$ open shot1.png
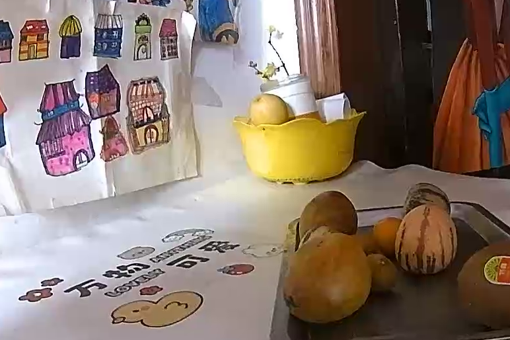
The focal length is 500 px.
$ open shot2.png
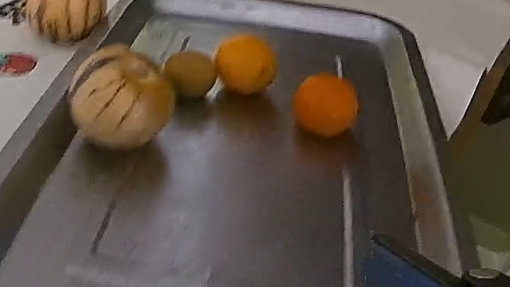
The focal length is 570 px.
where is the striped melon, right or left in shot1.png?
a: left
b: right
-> b: right
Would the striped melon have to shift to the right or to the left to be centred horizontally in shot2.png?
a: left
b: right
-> b: right
